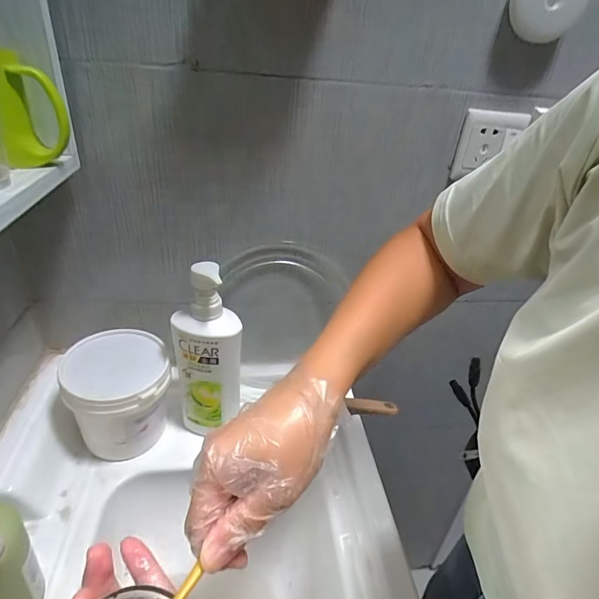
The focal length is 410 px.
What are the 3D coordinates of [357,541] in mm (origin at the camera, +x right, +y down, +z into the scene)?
(63, 263, 441)

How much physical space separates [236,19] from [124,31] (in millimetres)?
115

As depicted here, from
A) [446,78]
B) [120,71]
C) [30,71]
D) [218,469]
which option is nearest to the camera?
[218,469]

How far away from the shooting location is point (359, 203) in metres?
0.553

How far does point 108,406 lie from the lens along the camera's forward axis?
45.9cm

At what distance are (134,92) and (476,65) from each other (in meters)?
0.395

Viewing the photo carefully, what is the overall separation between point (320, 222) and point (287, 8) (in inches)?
9.75

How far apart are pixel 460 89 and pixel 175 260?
0.421 meters

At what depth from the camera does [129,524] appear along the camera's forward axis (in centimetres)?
50.7

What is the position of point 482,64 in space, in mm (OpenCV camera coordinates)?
(218, -280, 485)

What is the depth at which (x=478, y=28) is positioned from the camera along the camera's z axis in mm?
464

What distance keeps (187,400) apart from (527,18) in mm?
610

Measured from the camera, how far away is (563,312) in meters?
0.214

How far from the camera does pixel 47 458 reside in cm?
49.5

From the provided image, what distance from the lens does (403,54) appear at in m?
0.471

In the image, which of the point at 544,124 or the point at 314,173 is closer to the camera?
the point at 544,124

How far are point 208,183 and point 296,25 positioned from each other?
0.780ft

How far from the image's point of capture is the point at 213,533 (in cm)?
22.1

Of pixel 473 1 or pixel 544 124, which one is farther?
pixel 473 1

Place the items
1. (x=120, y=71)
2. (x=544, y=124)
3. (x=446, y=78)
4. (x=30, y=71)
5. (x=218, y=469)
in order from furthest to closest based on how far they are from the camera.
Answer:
1. (x=446, y=78)
2. (x=120, y=71)
3. (x=30, y=71)
4. (x=544, y=124)
5. (x=218, y=469)

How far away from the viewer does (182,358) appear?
1.652ft

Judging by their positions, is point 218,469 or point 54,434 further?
point 54,434

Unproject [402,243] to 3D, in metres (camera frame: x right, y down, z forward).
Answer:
(0.090, -0.050, 0.357)
